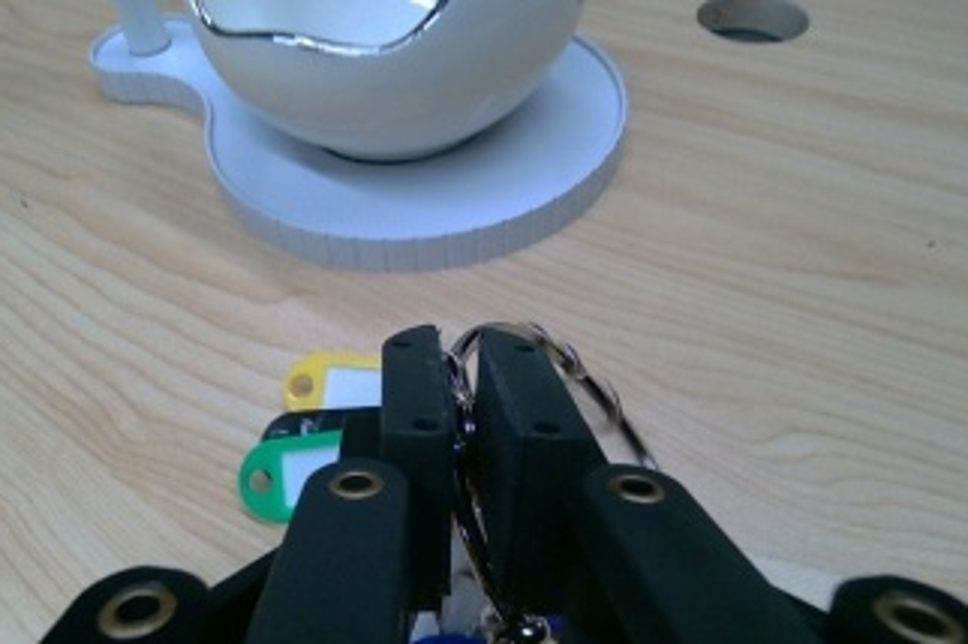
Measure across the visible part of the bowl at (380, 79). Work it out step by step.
Real size ~ 10.1 cm
Edge pixels: (223, 81), (539, 81)
Size in the image = 539 - 223 = 316 px
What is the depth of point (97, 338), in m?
0.219
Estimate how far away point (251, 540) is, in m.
0.170
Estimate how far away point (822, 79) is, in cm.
27.2
